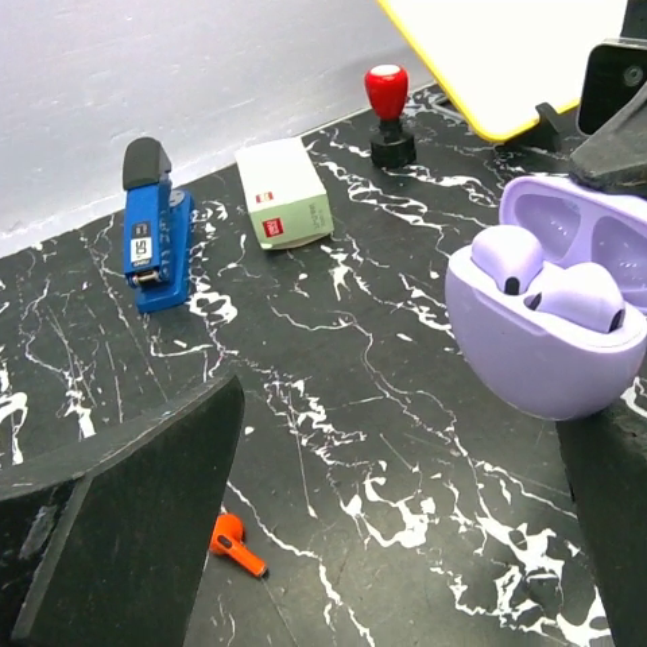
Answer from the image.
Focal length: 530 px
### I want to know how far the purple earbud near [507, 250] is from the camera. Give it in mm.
114 mm

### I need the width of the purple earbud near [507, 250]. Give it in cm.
1.6 cm

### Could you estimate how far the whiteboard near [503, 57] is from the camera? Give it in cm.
45.7 cm

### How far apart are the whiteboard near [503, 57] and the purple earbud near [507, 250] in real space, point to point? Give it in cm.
41.1 cm

